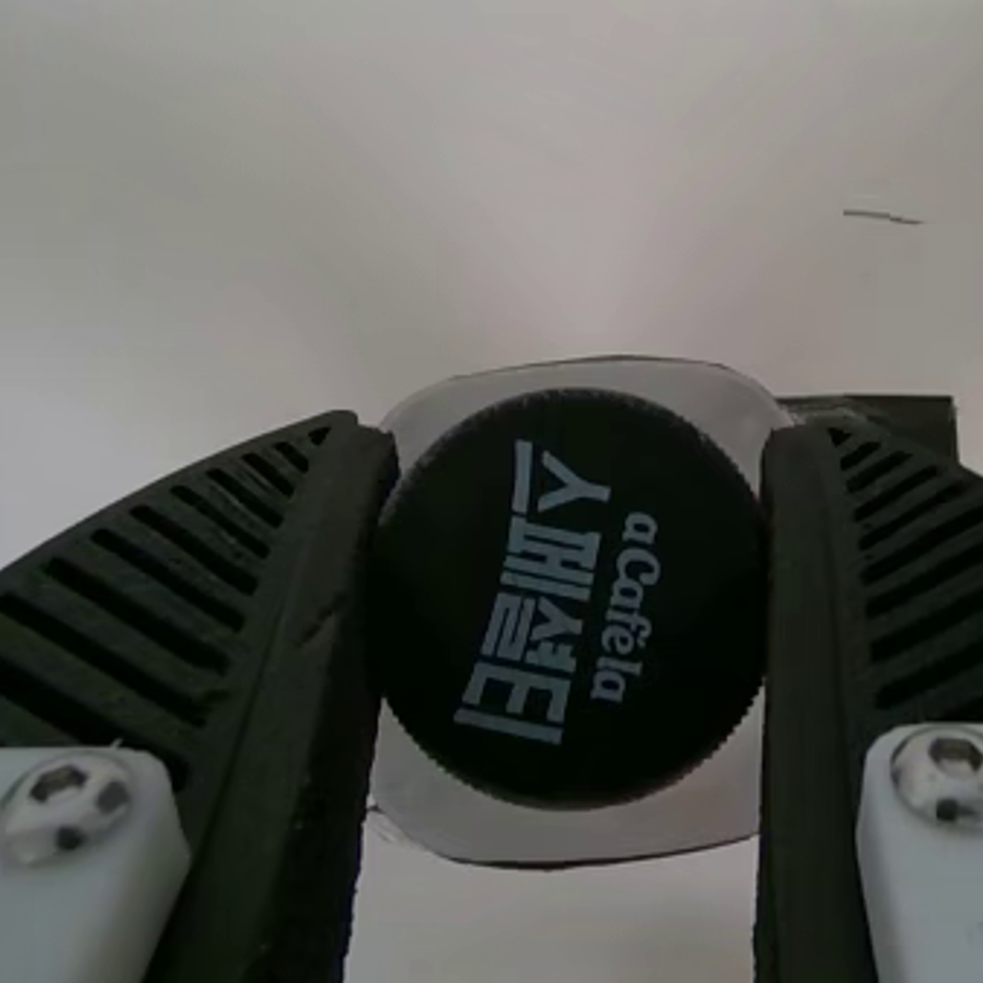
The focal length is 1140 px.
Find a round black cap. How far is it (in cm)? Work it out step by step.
Position in the image: (571, 574)
Edges: (568, 391), (568, 807)
Apparent size = 807 - 391 = 416 px
True size: about 3.8 cm
Depth = focal length * true size / apparent size = 1140 * 3.8 / 416 = 10.4 cm
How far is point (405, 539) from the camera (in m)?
0.107
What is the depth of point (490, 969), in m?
0.302
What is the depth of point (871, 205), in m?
0.355
